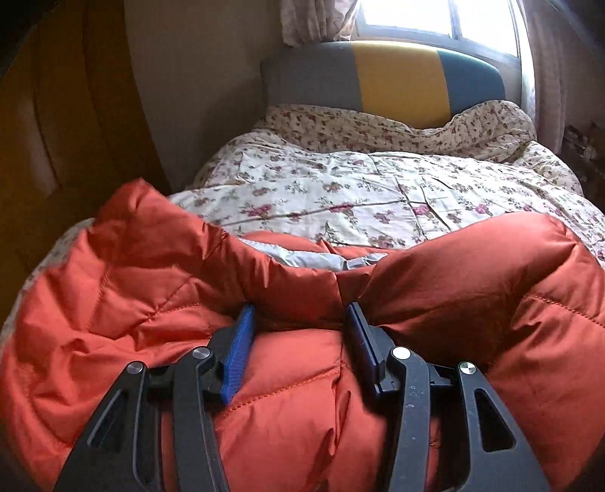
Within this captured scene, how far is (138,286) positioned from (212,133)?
55.50 inches

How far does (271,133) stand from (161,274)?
76.3 centimetres

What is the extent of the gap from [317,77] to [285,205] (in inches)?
30.22

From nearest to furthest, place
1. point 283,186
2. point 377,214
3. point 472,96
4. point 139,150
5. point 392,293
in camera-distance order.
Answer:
point 392,293 < point 377,214 < point 283,186 < point 472,96 < point 139,150

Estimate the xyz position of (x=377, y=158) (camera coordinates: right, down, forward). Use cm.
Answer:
(18.4, -23.1, 52.1)

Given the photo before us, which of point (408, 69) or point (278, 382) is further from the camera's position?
point (408, 69)

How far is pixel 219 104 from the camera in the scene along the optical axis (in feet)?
3.537

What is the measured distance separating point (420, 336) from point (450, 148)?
96.6 cm

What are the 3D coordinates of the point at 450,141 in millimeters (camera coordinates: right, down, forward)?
(590, -443, 718)

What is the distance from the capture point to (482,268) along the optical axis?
7.6 centimetres

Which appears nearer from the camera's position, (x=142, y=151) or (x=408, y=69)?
(x=408, y=69)

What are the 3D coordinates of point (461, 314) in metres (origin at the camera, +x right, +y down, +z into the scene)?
(0.062, 0.024, 0.074)

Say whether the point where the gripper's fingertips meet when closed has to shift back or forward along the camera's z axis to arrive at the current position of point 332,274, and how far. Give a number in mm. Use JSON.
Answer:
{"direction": "back", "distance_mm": 21}

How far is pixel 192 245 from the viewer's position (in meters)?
0.114

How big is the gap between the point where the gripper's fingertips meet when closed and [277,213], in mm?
176

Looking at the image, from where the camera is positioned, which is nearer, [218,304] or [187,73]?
[218,304]

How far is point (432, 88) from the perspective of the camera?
2.194 ft

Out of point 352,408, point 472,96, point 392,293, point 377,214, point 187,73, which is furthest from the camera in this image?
point 187,73

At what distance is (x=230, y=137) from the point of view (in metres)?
1.229

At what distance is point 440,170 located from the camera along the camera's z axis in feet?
1.484

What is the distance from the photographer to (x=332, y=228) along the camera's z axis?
0.829ft

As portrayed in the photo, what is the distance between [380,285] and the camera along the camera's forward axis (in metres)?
0.106

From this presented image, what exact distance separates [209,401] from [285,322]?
0.198ft

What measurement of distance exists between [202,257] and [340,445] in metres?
0.105

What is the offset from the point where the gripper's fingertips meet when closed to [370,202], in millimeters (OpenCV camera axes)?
(86, -98, 152)

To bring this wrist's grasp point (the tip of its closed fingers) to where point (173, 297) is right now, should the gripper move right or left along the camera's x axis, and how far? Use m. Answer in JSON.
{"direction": "left", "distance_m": 0.066}

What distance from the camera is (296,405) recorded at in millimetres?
63
